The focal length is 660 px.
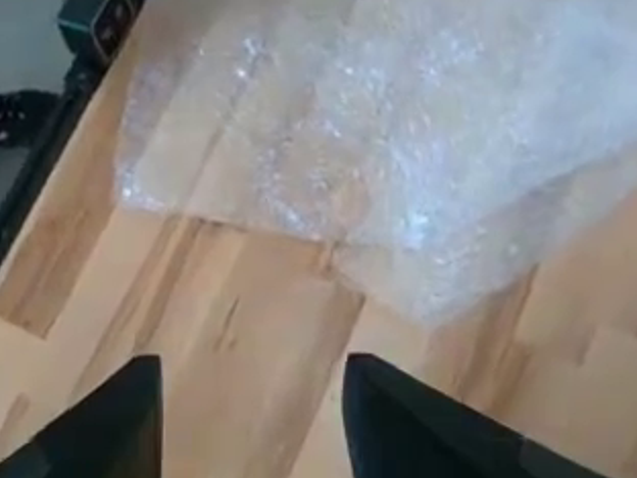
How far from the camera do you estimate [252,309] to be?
422mm

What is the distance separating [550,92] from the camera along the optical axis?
482mm

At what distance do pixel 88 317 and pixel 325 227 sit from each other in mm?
164

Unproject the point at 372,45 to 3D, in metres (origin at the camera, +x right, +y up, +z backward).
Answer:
(0.034, 0.132, -0.477)

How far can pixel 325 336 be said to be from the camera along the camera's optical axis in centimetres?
42.3

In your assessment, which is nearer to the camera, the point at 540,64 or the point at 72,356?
the point at 72,356

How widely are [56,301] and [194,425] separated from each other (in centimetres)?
12.1

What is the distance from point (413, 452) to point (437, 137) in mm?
400

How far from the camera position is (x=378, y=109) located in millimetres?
466

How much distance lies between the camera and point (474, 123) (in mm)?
471

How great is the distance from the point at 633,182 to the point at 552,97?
0.076 m

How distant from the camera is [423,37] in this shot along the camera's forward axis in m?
0.483

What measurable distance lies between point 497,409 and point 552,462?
36.7 centimetres

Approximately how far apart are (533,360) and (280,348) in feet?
0.509

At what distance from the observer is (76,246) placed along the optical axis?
0.419 meters

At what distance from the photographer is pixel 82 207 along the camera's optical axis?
426 mm

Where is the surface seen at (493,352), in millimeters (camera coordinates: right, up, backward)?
(105, -71, -433)

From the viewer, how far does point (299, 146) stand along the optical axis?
0.453 metres

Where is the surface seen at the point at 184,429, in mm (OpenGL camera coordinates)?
(-83, -118, -398)
